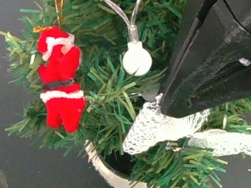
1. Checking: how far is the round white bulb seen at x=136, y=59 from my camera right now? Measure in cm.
17.0 centimeters
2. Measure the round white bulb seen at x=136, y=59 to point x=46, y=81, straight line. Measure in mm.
53 millimeters
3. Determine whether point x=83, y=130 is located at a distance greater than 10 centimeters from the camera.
yep
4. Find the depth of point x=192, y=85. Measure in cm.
15.5 centimeters
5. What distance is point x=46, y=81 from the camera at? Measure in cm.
18.6 centimeters
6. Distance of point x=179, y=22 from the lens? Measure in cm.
18.6 centimeters
